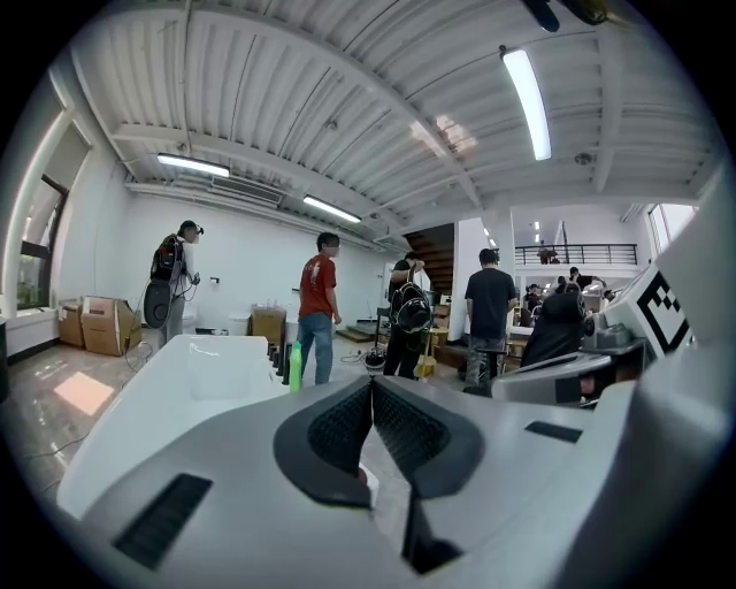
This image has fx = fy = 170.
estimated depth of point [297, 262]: 363 cm
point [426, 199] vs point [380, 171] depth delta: 55 cm
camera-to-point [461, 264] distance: 288 cm
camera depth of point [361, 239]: 416 cm
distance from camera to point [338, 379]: 188 cm
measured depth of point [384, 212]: 310 cm
